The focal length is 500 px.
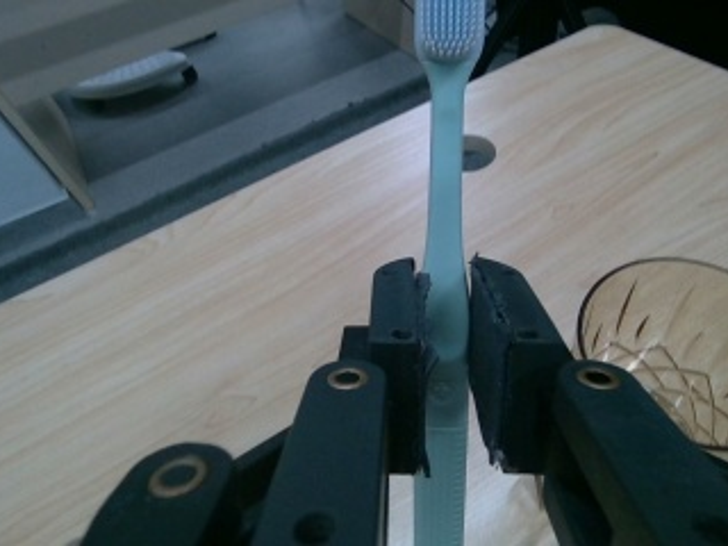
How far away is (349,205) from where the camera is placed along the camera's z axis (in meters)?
0.391

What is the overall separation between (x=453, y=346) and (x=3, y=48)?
4.638 ft

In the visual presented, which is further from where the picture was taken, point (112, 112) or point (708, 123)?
point (112, 112)

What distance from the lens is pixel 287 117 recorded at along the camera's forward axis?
1.560 metres

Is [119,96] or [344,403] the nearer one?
[344,403]

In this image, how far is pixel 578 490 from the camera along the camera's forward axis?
0.068 m

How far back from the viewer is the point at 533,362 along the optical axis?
0.075 meters

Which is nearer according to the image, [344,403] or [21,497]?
[344,403]

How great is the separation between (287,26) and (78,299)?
6.173 feet

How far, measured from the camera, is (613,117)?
0.406 m

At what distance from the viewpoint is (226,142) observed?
1.524 metres

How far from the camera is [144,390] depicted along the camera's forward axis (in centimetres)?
31.6

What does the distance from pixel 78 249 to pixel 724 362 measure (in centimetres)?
144.2

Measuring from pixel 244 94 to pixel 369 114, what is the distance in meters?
0.476

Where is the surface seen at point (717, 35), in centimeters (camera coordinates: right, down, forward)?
(78.1, -52.6, 103.6)

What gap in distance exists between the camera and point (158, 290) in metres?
0.369

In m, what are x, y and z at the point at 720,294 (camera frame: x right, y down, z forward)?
(0.141, 0.009, 0.186)
